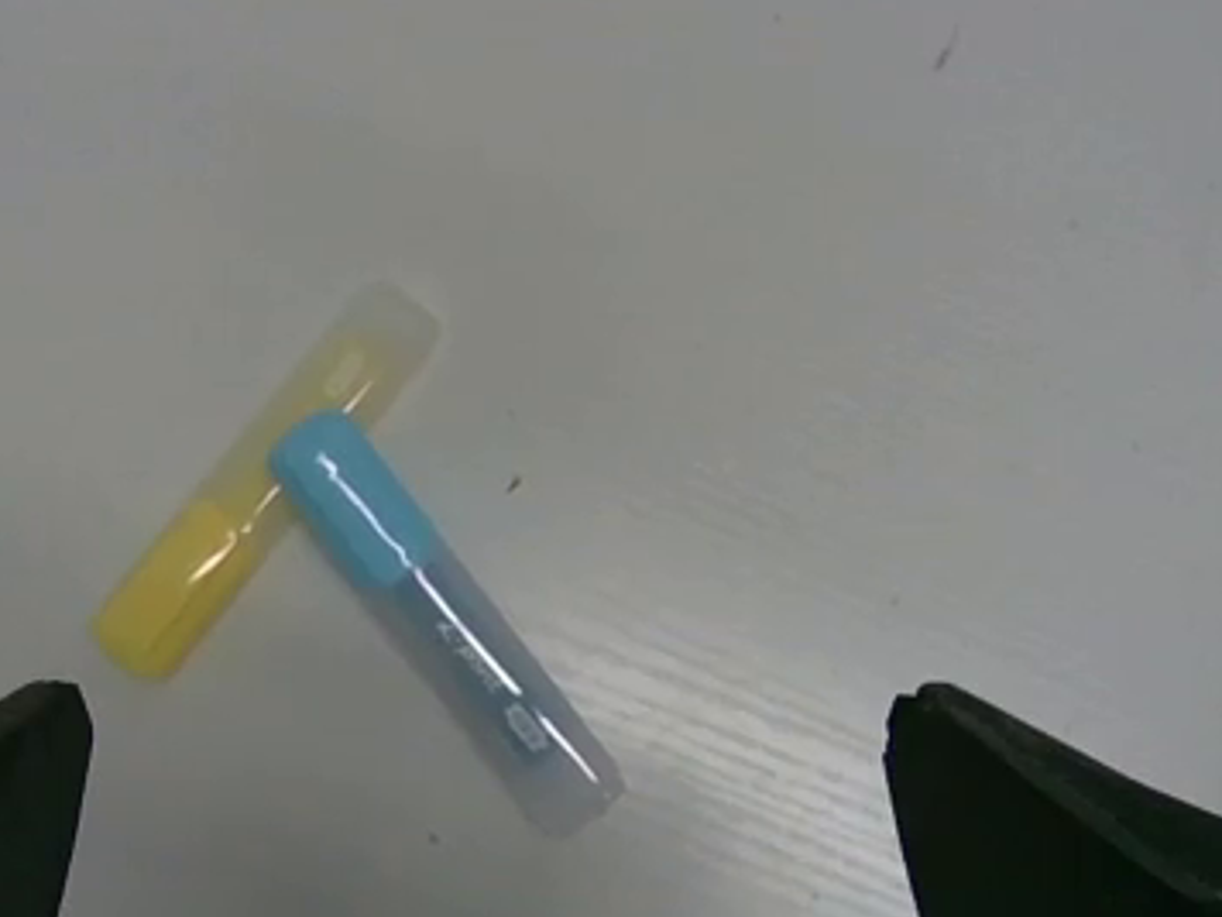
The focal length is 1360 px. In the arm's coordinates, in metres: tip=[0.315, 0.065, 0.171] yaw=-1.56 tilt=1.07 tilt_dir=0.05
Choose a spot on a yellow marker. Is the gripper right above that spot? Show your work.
Yellow marker: pixel (221, 537)
Spot straight below the gripper: (541, 770)
Error right in the picture ≈ -0.078 m
Error up in the picture ≈ 0.057 m
Picture right, in the arm's axes = (cos(yaw), sin(yaw)) = (cos(-1.56), sin(-1.56)) = (0.011, -1.000)
Picture up, in the arm's axes = (-sin(yaw), cos(yaw)) = (1.000, 0.011)
Move = error right × picture right + error up × picture up = -0.078 × (0.011, -1.000) + 0.057 × (1.000, 0.011) = (0.056, 0.079) m
Goal = tip + move = (0.315, 0.065) + (0.056, 0.079) = (0.371, 0.144) m
Distance to move = √(0.056² + 0.079²) = 0.097 m
Lined up (within 0.02 m)? 0.097 ≥ 0.02, so no
